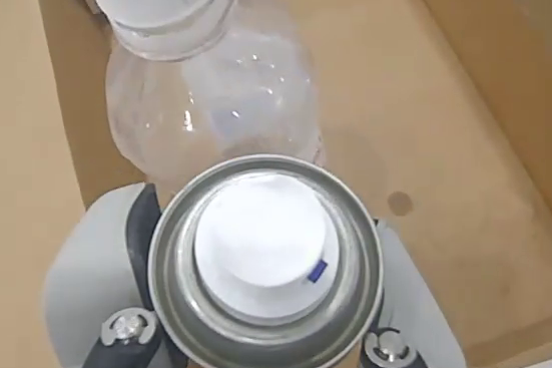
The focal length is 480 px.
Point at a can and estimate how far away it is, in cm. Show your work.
Pixel: (265, 263)
Endpoints: (147, 270), (382, 270)
Apparent size = 382 - 147 = 235 px
Real size ~ 4.9 cm
Distance = focal length * real size / apparent size = 480 * 4.9 / 235 = 10.0 cm
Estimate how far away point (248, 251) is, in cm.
9.2
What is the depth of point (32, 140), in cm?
23.8
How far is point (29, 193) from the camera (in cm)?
23.1
